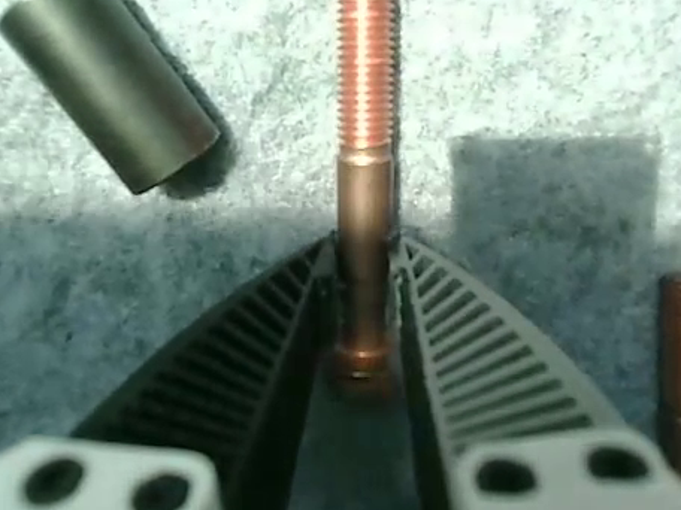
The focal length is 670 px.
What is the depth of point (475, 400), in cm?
8.7
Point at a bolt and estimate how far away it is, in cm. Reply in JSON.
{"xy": [366, 131], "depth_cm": 11.8}
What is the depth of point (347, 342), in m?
0.125
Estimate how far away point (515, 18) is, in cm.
12.1
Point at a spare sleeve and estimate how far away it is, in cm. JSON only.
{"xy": [112, 100], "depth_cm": 10.6}
